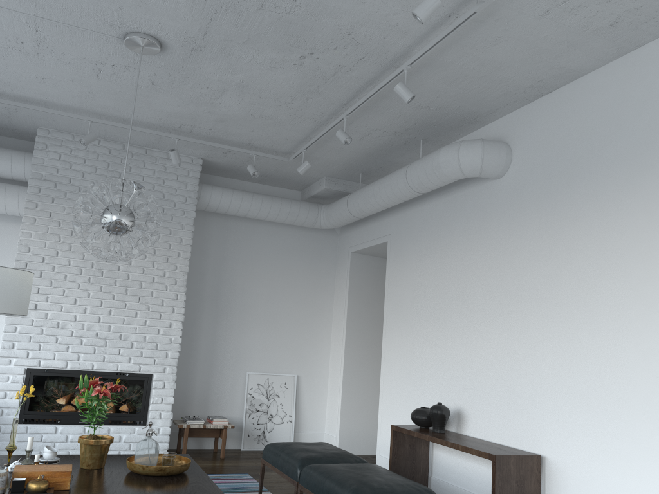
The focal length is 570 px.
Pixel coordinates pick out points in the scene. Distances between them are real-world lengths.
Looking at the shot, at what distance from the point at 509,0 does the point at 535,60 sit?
73cm

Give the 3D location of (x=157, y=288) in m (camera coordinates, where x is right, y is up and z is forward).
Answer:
(-1.80, -0.44, 6.00)

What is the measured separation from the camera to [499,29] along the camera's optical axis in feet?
11.5

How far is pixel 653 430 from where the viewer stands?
3.17 m

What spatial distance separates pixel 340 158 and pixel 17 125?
331 centimetres

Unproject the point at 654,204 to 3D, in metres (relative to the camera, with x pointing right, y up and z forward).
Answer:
(1.91, 0.25, 3.36)

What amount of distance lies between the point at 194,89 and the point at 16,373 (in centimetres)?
317

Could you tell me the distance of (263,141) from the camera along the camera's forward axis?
226 inches

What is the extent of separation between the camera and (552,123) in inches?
166

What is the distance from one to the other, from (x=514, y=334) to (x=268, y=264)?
3609 millimetres

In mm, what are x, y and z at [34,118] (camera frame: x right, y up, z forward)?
(-2875, 1251, 5560)

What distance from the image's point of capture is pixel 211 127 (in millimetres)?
5463

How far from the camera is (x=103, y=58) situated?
4242mm

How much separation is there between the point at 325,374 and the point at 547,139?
4205 mm

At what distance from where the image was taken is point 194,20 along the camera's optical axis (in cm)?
366

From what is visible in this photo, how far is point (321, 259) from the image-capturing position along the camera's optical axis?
24.4 ft

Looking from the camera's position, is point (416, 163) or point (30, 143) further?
point (30, 143)

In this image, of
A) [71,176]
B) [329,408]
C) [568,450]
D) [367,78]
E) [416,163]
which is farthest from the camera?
[329,408]

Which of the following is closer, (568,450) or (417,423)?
(568,450)

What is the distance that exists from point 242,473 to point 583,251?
364 cm

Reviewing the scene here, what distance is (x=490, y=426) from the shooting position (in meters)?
4.39

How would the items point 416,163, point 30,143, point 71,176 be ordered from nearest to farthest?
point 416,163
point 71,176
point 30,143

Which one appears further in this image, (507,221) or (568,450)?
(507,221)
